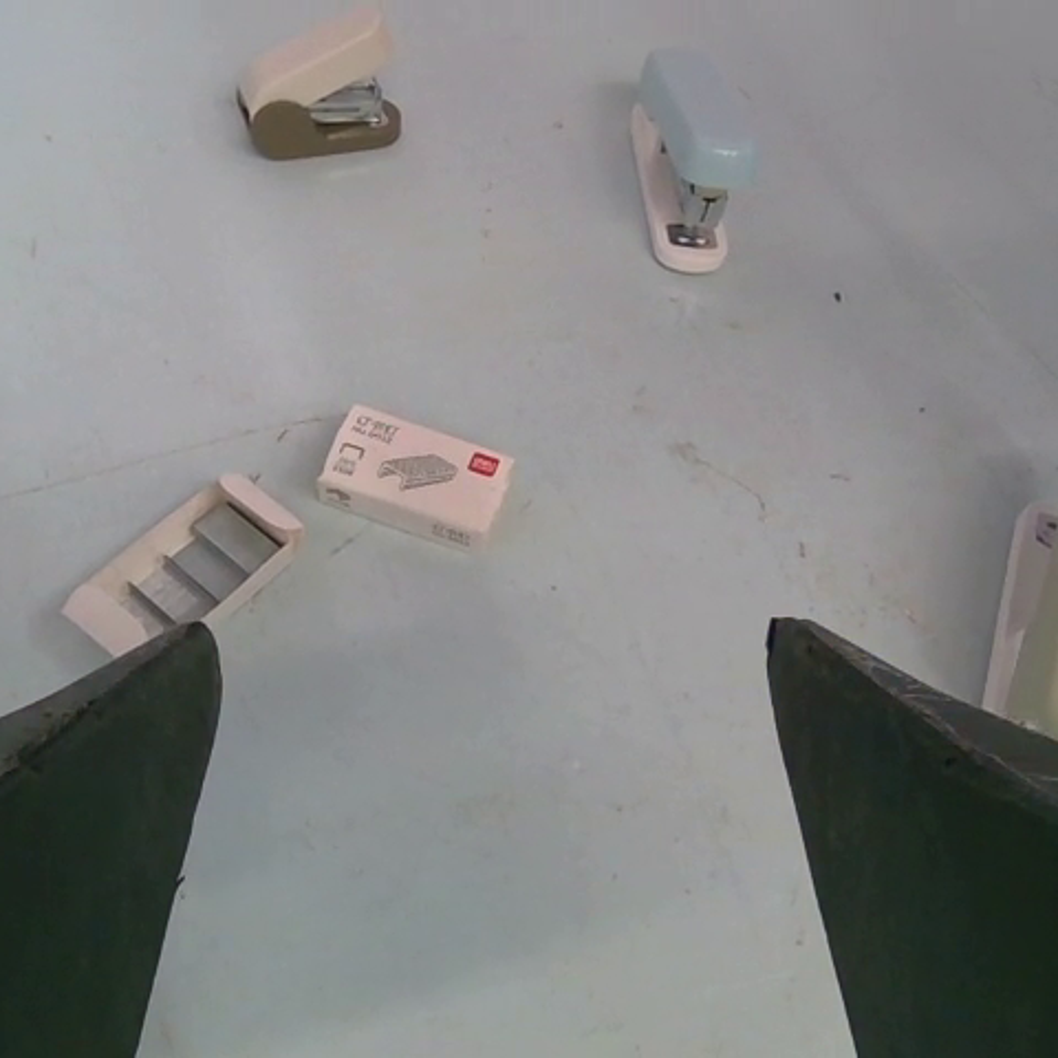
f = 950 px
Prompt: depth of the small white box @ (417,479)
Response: 29 cm.

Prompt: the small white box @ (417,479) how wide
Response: 3 cm.

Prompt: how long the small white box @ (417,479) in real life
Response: 5 cm.

